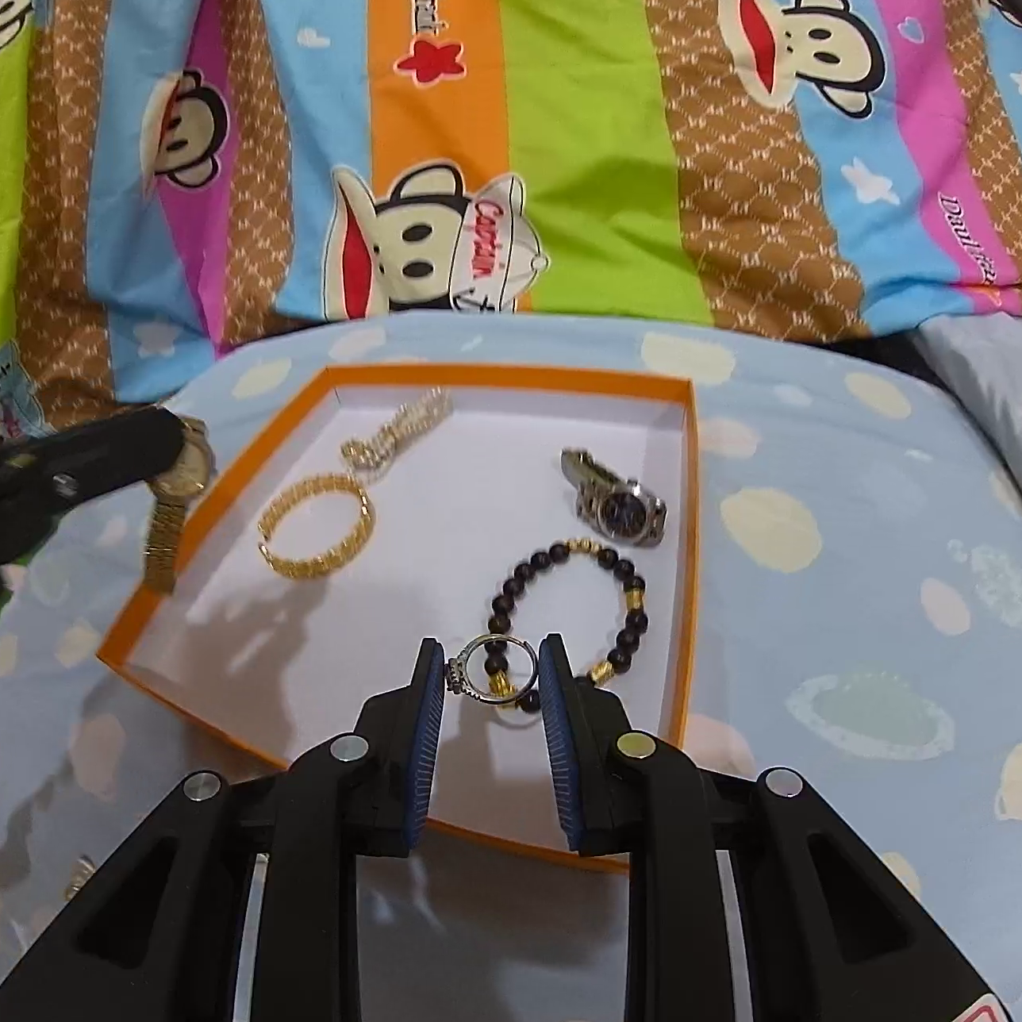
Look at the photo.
[request] In the camera's view, should the gripper head right or left to get from the gold-faced watch at x=187, y=478 to the dark-faced watch at x=624, y=510?
[reply] right
[request] Towing the dark-faced watch at x=624, y=510 and the gold-faced watch at x=187, y=478 away from the lens together, is the dark-faced watch at x=624, y=510 the trailing one?
[reply] no
[request] Suppose a depth sensor's output is colored so far things are bright and near things are dark. Which of the gold-faced watch at x=187, y=478 or the dark-faced watch at x=624, y=510 shows up darker?
[reply] the gold-faced watch
[request] To avoid crossing, the arm entering from the image's left edge should take which object, the dark-faced watch at x=624, y=510 or the gold-faced watch at x=187, y=478?
[reply] the gold-faced watch
